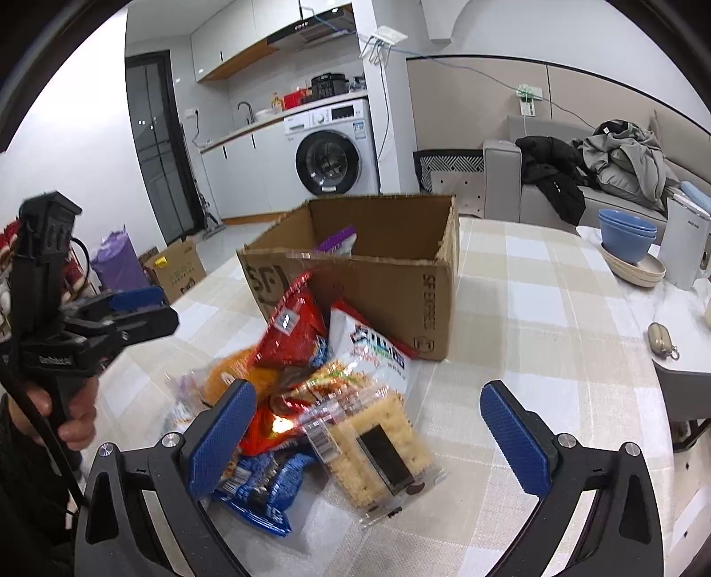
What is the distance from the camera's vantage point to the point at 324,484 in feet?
0.54

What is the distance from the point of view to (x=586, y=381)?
0.629 ft

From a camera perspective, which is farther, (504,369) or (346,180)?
(346,180)

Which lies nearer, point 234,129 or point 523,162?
point 523,162

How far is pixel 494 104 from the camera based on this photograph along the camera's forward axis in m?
1.81

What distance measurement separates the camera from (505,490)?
0.14 meters

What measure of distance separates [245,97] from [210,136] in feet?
2.21

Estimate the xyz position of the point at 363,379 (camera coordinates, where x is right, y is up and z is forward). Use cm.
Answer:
(-0.3, -4.7, 17.7)

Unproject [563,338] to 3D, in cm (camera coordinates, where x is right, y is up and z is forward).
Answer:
(21.2, -3.3, 23.9)

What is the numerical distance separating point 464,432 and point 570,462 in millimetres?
144

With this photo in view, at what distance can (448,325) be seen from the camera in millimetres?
218

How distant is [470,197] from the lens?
7.894ft

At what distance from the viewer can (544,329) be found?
256 millimetres

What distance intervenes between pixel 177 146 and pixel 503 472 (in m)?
3.84

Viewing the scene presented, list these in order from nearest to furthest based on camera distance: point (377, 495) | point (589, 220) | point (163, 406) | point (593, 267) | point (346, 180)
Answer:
point (377, 495)
point (163, 406)
point (593, 267)
point (589, 220)
point (346, 180)

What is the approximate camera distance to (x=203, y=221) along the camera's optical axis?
292.8cm

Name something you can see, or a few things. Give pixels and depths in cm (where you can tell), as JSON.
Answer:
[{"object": "red chip bag", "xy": [293, 329], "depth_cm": 21.4}, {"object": "key pouch", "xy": [660, 340]}, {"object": "clear cracker pack", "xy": [378, 448]}, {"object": "open cardboard box", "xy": [400, 289], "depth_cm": 20.9}, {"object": "blue bag", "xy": [262, 484], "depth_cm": 13.9}]

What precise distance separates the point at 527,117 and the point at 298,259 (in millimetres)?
2615
